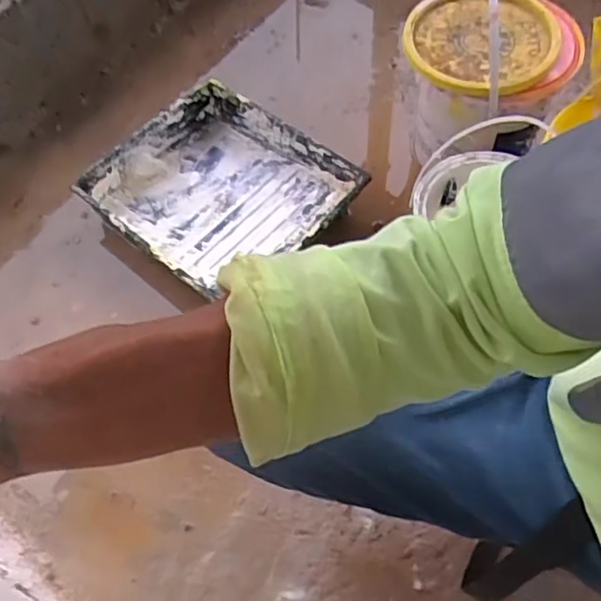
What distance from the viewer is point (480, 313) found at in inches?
11.20

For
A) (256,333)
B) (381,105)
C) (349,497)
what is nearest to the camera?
(256,333)

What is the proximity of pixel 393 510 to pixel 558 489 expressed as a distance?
0.458 feet

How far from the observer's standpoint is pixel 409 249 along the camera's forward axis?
0.29 metres

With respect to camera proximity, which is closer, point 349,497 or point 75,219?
point 349,497

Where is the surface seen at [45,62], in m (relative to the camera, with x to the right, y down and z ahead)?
(-0.398, -0.372, 1.003)

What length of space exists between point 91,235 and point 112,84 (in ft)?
0.96

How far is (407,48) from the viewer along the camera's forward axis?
0.83 metres

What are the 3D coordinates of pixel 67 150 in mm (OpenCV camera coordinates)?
(-377, -244, 1042)

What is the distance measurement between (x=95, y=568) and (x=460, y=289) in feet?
2.04

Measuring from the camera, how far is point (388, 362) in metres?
0.28

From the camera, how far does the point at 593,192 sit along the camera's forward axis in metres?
0.24

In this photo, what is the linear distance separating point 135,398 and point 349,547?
0.54 meters

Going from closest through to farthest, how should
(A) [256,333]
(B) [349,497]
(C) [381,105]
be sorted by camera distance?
(A) [256,333]
(B) [349,497]
(C) [381,105]

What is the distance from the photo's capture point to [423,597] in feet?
2.26

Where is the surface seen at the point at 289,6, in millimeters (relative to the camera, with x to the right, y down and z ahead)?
(-20, -523, 1144)

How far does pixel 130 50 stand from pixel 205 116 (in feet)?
0.67

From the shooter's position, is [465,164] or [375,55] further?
[375,55]

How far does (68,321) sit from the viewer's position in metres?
0.88

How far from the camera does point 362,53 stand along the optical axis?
110.0 cm

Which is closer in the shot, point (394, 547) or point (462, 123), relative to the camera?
point (394, 547)

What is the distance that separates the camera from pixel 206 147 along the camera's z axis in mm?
1017

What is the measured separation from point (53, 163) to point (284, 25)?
1.488 ft
